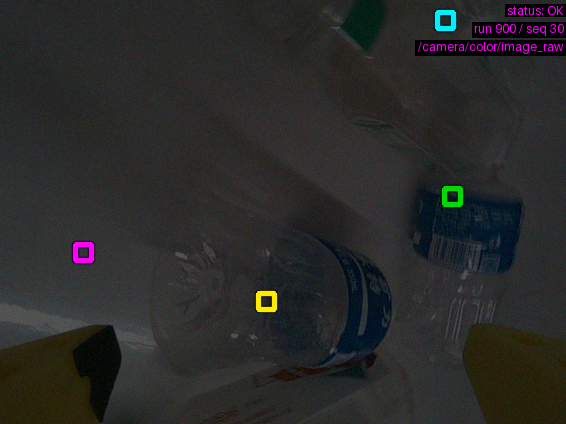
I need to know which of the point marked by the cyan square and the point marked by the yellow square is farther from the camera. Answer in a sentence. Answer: Out of the point marked by the cyan square and the point marked by the yellow square, the one further from the camera is the point marked by the cyan square.
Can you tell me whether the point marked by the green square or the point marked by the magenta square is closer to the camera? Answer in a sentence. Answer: Looking at the point marked by the green square and the point marked by the magenta square, what sits nearer the lens is the point marked by the magenta square.
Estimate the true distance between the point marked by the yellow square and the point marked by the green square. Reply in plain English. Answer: Straight-line distance, the point marked by the yellow square to the point marked by the green square: 14.0 cm.
